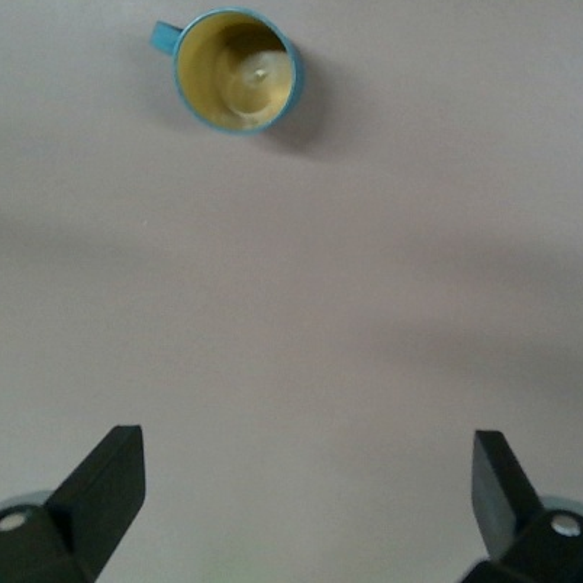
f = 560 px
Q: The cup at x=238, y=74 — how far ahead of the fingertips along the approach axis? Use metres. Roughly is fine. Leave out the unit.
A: 0.32
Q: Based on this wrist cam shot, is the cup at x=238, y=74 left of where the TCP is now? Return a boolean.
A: True
